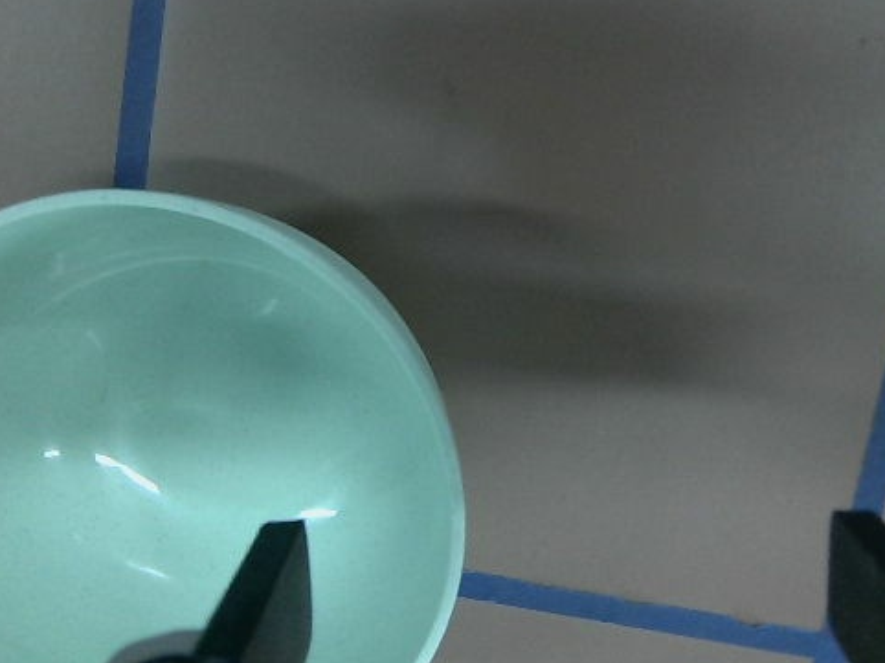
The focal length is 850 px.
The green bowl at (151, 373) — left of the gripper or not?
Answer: Yes.
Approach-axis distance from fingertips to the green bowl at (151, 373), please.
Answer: Approx. 90 mm.
